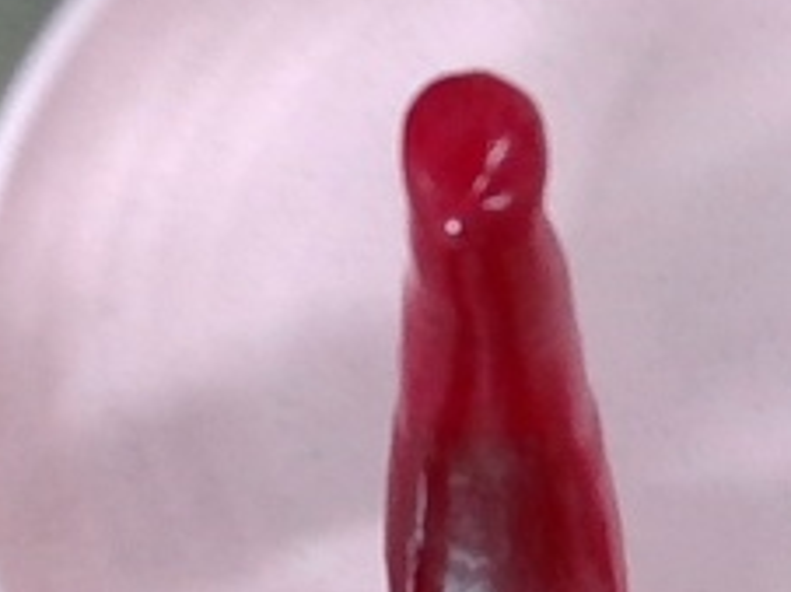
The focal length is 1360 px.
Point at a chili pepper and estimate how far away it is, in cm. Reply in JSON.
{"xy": [498, 488], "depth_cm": 13.3}
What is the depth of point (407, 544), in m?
0.138
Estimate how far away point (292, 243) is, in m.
0.190
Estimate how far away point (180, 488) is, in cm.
19.7
